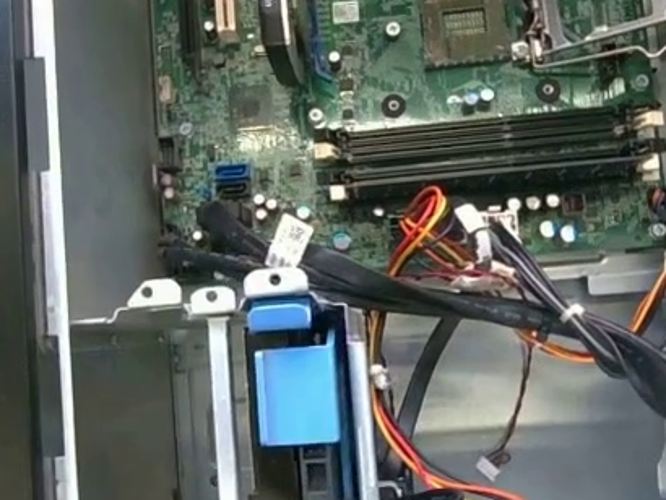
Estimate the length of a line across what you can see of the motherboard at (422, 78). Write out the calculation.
Physical span ~ 24.3 cm
Opposite edges: (156, 78), (652, 78)
Span in pixels = 652 - 156 = 496 px
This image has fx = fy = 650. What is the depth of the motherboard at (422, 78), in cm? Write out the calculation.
Distance = focal length * physical span / span in pixels = 650 * 24.3 / 496 = 31.8 cm
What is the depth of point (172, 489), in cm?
31.4
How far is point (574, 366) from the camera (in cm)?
32.0
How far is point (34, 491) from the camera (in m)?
0.164
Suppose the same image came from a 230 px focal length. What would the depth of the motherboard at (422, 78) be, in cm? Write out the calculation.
Distance = focal length * physical span / span in pixels = 230 * 24.3 / 496 = 11.3 cm
